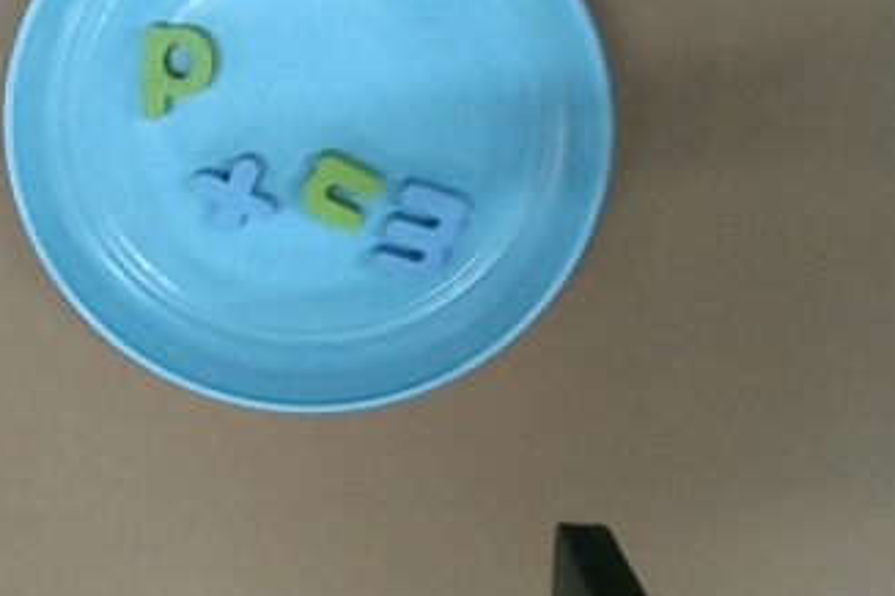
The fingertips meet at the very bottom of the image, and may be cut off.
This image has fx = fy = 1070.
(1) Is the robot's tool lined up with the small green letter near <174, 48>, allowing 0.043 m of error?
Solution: no
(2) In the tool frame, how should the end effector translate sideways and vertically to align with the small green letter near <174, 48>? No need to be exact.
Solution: 4 cm left, 9 cm up
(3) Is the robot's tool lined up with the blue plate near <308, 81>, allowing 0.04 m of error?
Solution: no
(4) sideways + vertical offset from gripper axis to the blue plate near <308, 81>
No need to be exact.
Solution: 1 cm right, 8 cm up
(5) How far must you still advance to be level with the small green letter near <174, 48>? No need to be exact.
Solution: 20 cm
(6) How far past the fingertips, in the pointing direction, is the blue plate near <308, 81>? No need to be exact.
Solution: 21 cm
